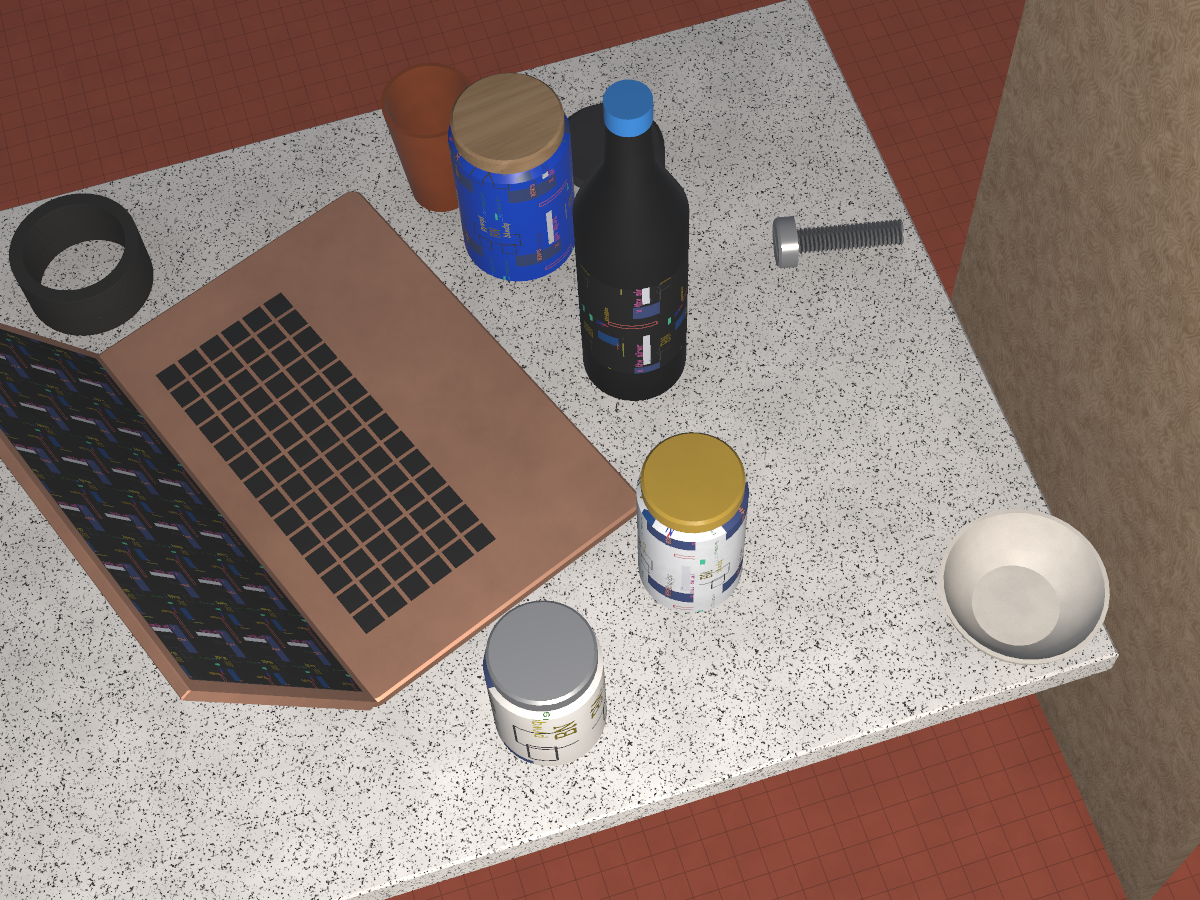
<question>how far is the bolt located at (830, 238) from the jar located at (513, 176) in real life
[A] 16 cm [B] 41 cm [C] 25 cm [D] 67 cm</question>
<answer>C</answer>
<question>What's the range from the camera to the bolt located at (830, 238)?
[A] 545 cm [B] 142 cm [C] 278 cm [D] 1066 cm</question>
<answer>B</answer>
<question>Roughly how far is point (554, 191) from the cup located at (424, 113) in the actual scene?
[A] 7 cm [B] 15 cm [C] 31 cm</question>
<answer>B</answer>
